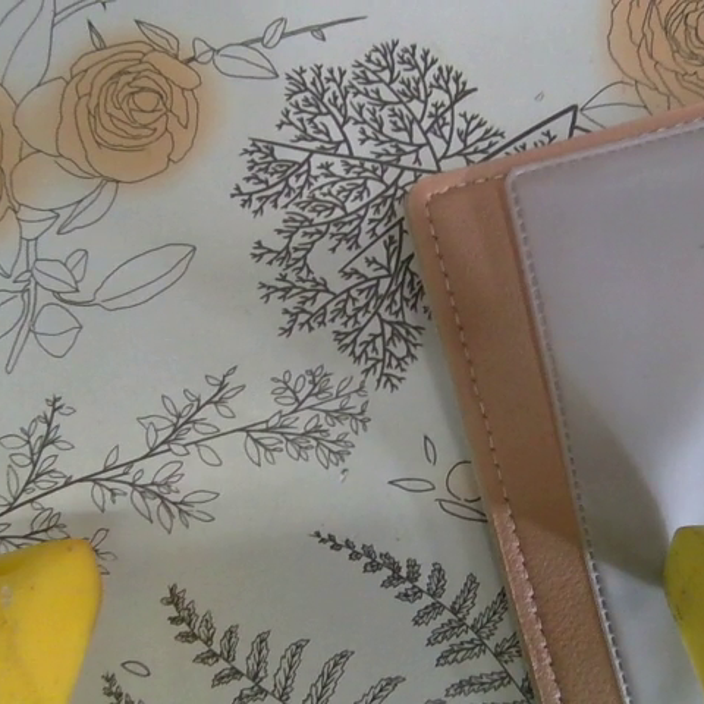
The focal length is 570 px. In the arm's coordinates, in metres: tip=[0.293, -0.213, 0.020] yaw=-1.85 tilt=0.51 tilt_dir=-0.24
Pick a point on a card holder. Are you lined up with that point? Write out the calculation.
Card holder: pixel (512, 440)
Spot straight below the gripper: (381, 551)
Gap right in the image ~ 0.021 m
Gap up in the image ~ 0.020 m
Image right, in the arm's axes = (cos(yaw), sin(yaw)) = (cos(-1.85), sin(-1.85)) = (-0.276, -0.961)
Image up, in the arm's axes = (-sin(yaw), cos(yaw)) = (0.961, -0.276)
Move = gap right * image right + gap up * image up = 0.021 * (-0.276, -0.961) + 0.020 * (0.961, -0.276) = (0.013, -0.026) m
New position = tip + move = (0.293, -0.213) + (0.013, -0.026) = (0.306, -0.239) m
Distance to move = sqrt(0.013**2 + (-0.026)**2) = 0.029 m
Lined up (within 0.02 m)? 0.029 >= 0.02, so no
